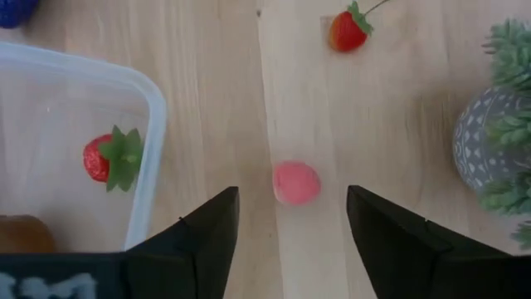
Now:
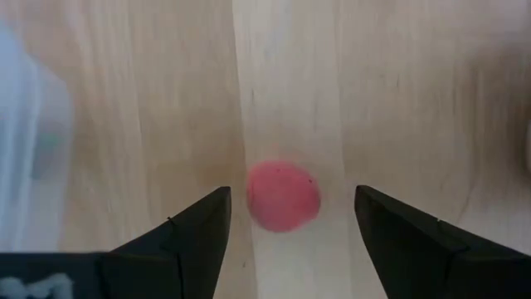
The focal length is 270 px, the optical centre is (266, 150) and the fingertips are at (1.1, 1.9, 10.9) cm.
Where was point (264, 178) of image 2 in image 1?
[285, 171]
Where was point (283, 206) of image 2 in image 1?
[297, 189]
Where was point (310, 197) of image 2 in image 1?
[314, 183]
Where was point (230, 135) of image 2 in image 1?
[260, 148]
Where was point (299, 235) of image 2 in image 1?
[307, 212]
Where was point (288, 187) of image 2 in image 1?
[300, 177]
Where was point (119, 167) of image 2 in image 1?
[188, 169]
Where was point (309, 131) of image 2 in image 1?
[311, 144]
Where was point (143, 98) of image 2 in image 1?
[205, 124]
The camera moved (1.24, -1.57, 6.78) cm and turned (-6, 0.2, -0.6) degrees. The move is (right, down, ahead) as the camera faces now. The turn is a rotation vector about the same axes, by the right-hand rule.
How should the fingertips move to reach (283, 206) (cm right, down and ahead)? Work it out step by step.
Match in image 1: (297, 189)
Lens distortion: small
With the camera's turn undone = (297, 189) rotated by (6, -0.2, 0.6) degrees = (295, 161)
Shift in y = 161 - 206 = -45 px
Pixels from centre = 161 - 150 = 11 px
Depth = (focal length * move down - pixels from centre * move ahead) / shift = (270 * (-1.57) - 11 * 6.78) / (-45) = (-423.9 - 74.58) / (-45) = -498.48 / (-45) = 11.1 cm
Right of the camera = (x - centre x) * depth / focal length = (283 - 266) * 11.1 / 270 = 0.7 cm
Down from the camera = (y - centre y) * depth / focal length = (206 - 150) * 11.1 / 270 = 2.3 cm
From the fingertips = (right, down, depth) - fingertips = (0.7, 2.3, 11.1) - (1.1, 1.9, 10.9) = (-0.4, 0.4, 0.2) cm
Is that point where the fingertips would close? yes
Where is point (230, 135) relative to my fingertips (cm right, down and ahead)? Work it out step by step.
Match in image 1: (260, 148)
Lens distortion: small
With the camera's turn undone = (260, 148) rotated by (6, -0.2, 0.6) degrees = (259, 120)
Shift in x = 259 - 230 = 29 px
Pixels from centre = 259 - 266 = -7 px
Depth = (focal length * move right - pixels from centre * move ahead) / shift = (270 * 1.24 - (-7) * 6.78) / 29 = (334.8 - (-47.46)) / 29 = 382.26 / 29 = 13.2 cm
Right of the camera = (x - centre x) * depth / focal length = (230 - 266) * 13.2 / 270 = -1.8 cm
Down from the camera = (y - centre y) * depth / focal length = (135 - 150) * 13.2 / 270 = -0.7 cm
From the fingertips = (right, down, depth) - fingertips = (-1.8, -0.7, 13.2) - (1.1, 1.9, 10.9) = (-2.9, -2.6, 2.3) cm
Is that point where the fingertips would close? no
